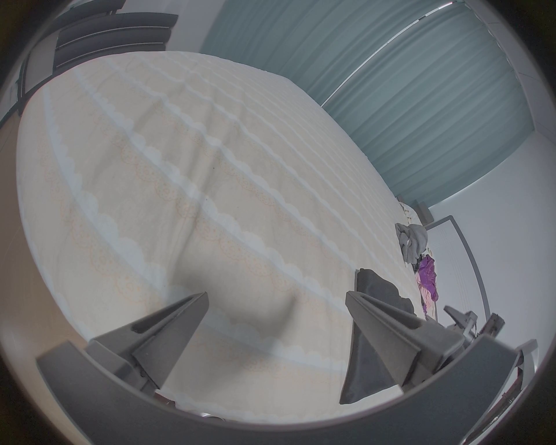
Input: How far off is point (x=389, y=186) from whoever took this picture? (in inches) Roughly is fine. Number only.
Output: 57
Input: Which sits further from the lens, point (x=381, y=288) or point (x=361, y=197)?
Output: point (x=361, y=197)
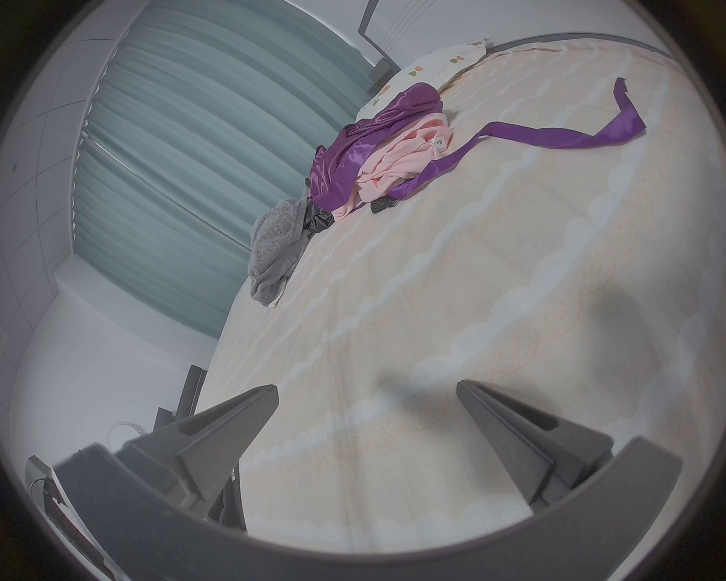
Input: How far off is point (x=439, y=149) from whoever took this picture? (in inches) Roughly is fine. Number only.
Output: 7
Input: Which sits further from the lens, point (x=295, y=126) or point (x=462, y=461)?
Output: point (x=295, y=126)
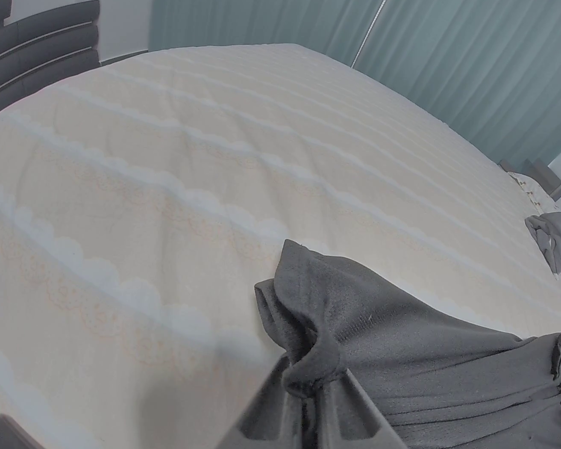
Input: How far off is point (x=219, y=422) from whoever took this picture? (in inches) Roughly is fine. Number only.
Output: 3
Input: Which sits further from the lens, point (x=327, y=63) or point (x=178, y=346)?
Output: point (x=327, y=63)
